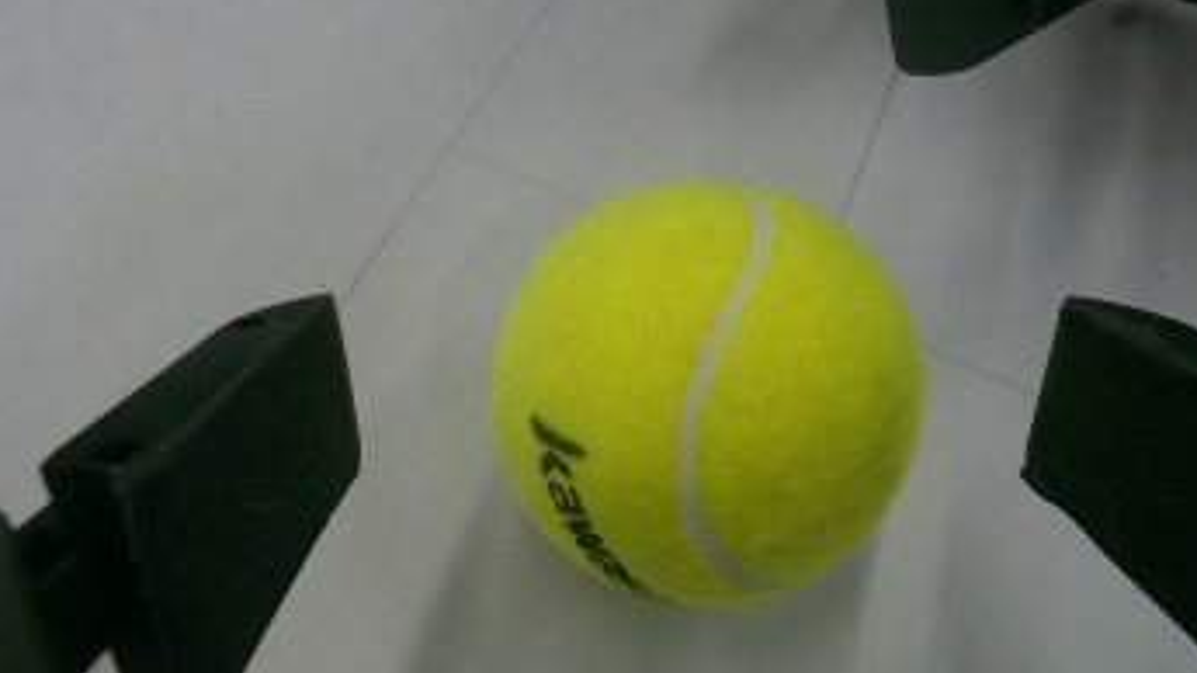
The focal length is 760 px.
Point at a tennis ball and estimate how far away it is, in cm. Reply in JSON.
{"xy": [709, 365], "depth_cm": 9.4}
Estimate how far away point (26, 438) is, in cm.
13.8
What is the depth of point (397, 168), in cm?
17.4
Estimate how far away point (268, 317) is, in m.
0.085
